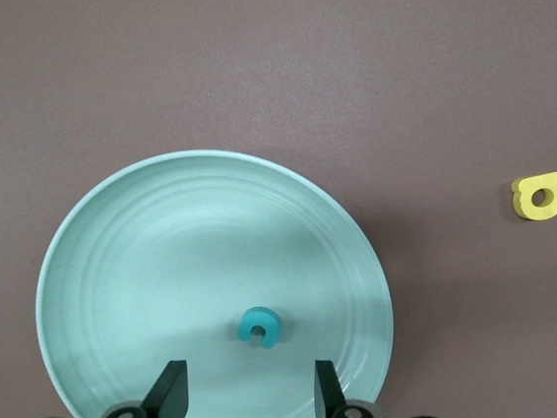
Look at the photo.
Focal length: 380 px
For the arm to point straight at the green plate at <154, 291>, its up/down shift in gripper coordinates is 0.023m up.
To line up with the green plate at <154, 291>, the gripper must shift left.
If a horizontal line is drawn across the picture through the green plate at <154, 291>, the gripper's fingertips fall below it.
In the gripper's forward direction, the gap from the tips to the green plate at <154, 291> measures 0.066m.
